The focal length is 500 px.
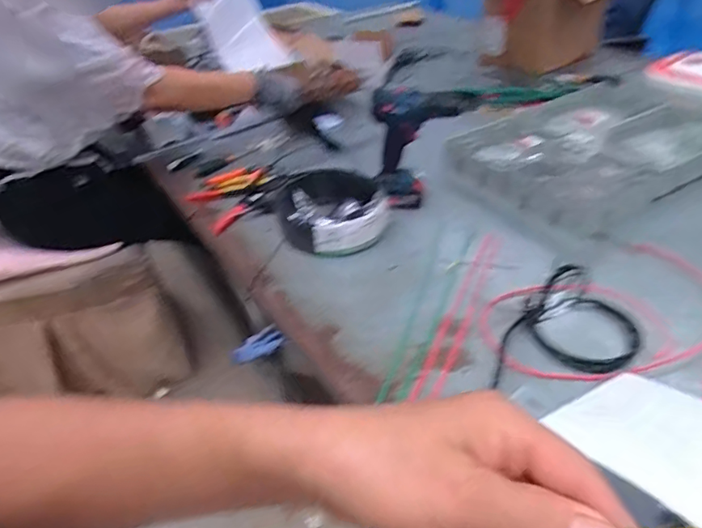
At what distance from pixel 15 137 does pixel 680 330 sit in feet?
3.932

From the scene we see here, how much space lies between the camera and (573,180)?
844mm

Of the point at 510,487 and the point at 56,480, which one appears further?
the point at 56,480

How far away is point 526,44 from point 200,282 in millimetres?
1181

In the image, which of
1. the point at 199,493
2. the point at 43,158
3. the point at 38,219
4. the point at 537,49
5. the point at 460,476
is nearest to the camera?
the point at 460,476

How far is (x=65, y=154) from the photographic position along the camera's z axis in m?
1.030

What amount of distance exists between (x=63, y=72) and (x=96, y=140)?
0.513 feet

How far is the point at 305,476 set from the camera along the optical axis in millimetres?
223

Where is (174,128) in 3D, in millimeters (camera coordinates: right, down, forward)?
(-411, -315, 1171)

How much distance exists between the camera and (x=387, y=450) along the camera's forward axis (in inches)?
8.39

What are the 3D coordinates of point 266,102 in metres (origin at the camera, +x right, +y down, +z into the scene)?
(-0.199, -0.379, 1.184)

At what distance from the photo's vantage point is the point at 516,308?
714 millimetres

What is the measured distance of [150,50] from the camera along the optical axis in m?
1.496

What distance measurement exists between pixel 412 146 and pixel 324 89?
0.327m

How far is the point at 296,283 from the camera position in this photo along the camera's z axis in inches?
30.42

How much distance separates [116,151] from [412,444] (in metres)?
1.117

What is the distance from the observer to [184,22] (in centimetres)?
146.6

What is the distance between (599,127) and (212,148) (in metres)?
0.819

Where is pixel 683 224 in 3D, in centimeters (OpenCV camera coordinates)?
(57.6, -6.8, 87.2)

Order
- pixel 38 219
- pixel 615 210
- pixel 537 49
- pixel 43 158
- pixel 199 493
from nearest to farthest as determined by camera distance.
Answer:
pixel 199 493
pixel 615 210
pixel 43 158
pixel 38 219
pixel 537 49

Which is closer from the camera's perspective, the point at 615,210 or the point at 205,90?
the point at 615,210

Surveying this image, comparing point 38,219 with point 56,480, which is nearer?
point 56,480

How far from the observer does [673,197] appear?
0.914 m
